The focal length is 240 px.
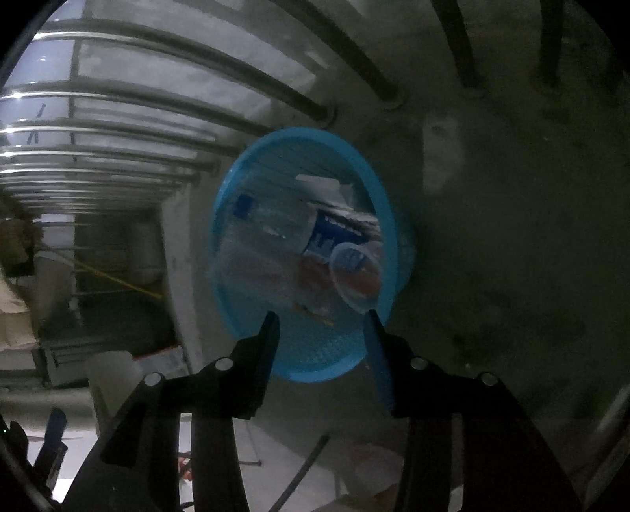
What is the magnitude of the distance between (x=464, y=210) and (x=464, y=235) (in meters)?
0.036

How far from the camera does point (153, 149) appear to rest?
0.600 meters

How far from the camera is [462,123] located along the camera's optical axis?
276mm

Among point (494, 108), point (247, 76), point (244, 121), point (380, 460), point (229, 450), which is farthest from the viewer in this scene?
point (244, 121)

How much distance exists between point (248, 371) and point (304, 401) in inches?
19.54

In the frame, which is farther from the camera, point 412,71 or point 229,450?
point 412,71

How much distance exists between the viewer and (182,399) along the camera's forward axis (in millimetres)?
59

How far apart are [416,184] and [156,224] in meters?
1.259

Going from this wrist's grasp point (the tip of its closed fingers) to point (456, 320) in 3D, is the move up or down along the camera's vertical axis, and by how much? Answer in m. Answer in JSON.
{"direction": "down", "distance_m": 0.053}

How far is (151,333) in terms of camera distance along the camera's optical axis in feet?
2.879

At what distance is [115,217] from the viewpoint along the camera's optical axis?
1.060 m

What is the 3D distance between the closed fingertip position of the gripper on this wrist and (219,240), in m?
0.228

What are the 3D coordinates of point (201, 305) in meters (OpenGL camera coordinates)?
(-0.395, -0.158, -0.735)

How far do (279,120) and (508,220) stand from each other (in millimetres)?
488

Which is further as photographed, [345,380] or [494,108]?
[345,380]

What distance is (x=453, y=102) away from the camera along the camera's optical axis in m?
0.278

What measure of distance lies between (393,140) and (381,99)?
3.40 inches

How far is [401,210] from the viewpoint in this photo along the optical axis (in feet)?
1.153

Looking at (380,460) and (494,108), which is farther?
(380,460)

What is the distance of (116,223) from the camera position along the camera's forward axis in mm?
1085

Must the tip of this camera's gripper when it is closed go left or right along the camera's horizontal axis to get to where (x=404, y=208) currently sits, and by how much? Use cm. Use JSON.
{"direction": "right", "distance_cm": 12.7}

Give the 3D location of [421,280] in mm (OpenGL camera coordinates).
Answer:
(151, -33, -338)

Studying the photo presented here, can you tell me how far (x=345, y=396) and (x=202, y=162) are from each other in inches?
29.75

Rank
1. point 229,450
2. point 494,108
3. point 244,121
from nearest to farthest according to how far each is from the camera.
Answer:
point 229,450, point 494,108, point 244,121

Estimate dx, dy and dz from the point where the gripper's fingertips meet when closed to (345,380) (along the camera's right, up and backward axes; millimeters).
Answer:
(48, -198, -294)

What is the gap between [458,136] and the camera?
28.4 cm

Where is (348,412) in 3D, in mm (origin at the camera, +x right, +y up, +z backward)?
(58, -311, -418)
